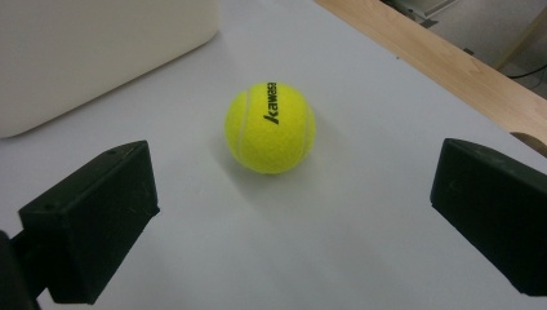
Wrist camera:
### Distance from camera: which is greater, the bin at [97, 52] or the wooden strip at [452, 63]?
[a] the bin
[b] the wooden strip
[b]

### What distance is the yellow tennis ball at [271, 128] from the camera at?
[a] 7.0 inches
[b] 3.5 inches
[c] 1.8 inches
[a]

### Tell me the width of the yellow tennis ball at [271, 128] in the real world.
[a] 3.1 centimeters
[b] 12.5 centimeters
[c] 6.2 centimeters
[c]

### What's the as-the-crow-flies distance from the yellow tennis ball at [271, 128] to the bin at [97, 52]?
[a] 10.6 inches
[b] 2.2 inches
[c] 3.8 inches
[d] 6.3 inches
[d]

